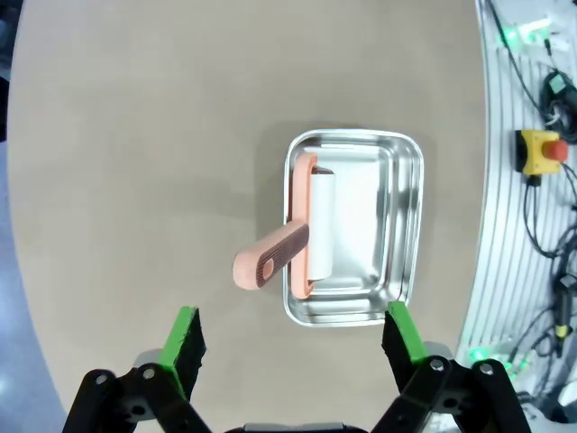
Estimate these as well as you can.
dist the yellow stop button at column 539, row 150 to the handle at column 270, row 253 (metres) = 0.525
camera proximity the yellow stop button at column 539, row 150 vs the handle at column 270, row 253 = handle
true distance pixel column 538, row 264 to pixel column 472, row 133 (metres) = 0.425
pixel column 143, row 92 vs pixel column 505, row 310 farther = pixel column 505, row 310
